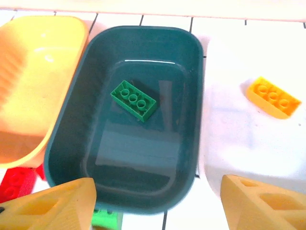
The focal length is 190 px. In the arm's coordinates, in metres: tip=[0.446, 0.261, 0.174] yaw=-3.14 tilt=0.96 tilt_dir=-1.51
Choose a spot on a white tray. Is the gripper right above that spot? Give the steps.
White tray: pixel (229, 144)
Going straight down, the gripper lands at: (165, 201)
Error right in the picture ~ 0.087 m
Error up in the picture ~ 0.073 m
Picture right, in the arm's axes = (cos(yaw), sin(yaw)) = (cos(-3.14), sin(-3.14)) = (-1.000, -0.002)
Picture up, in the arm's axes = (-sin(yaw), cos(yaw)) = (0.002, -1.000)
Move = error right * picture right + error up * picture up = 0.087 * (-1.000, -0.002) + 0.073 * (0.002, -1.000) = (-0.087, -0.073) m
New position = tip + move = (0.446, 0.261) + (-0.087, -0.073) = (0.359, 0.188) m
Length of the move = sqrt((-0.087)**2 + (-0.073)**2) = 0.114 m
Lined up (within 0.02 m)? 0.114 >= 0.02, so no
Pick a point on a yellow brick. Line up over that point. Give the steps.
Yellow brick: pixel (274, 97)
Going straight down, the gripper lands at: (165, 201)
Error right in the picture ~ 0.153 m
Error up in the picture ~ 0.130 m
Picture right, in the arm's axes = (cos(yaw), sin(yaw)) = (cos(-3.14), sin(-3.14)) = (-1.000, -0.002)
Picture up, in the arm's axes = (-sin(yaw), cos(yaw)) = (0.002, -1.000)
Move = error right * picture right + error up * picture up = 0.153 * (-1.000, -0.002) + 0.130 * (0.002, -1.000) = (-0.153, -0.130) m
New position = tip + move = (0.446, 0.261) + (-0.153, -0.130) = (0.293, 0.131) m
Length of the move = sqrt((-0.153)**2 + (-0.130)**2) = 0.201 m
Lined up already (within 0.02 m)? 0.201 >= 0.02, so no
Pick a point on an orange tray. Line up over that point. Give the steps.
Orange tray: pixel (28, 81)
Going straight down, the gripper lands at: (165, 201)
Error right in the picture ~ -0.239 m
Error up in the picture ~ 0.203 m
Picture right, in the arm's axes = (cos(yaw), sin(yaw)) = (cos(-3.14), sin(-3.14)) = (-1.000, -0.002)
Picture up, in the arm's axes = (-sin(yaw), cos(yaw)) = (0.002, -1.000)
Move = error right * picture right + error up * picture up = -0.239 * (-1.000, -0.002) + 0.203 * (0.002, -1.000) = (0.239, -0.203) m
New position = tip + move = (0.446, 0.261) + (0.239, -0.203) = (0.685, 0.058) m
Length of the move = sqrt(0.239**2 + (-0.203)**2) = 0.314 m
Lined up already (within 0.02 m)? 0.314 >= 0.02, so no
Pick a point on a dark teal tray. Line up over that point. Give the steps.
Dark teal tray: pixel (71, 144)
Going straight down, the gripper lands at: (165, 201)
Error right in the picture ~ -0.120 m
Error up in the picture ~ 0.071 m
Picture right, in the arm's axes = (cos(yaw), sin(yaw)) = (cos(-3.14), sin(-3.14)) = (-1.000, -0.002)
Picture up, in the arm's axes = (-sin(yaw), cos(yaw)) = (0.002, -1.000)
Move = error right * picture right + error up * picture up = -0.120 * (-1.000, -0.002) + 0.071 * (0.002, -1.000) = (0.120, -0.071) m
New position = tip + move = (0.446, 0.261) + (0.120, -0.071) = (0.566, 0.190) m
Length of the move = sqrt(0.120**2 + (-0.071)**2) = 0.139 m
Lined up already (within 0.02 m)? 0.139 >= 0.02, so no
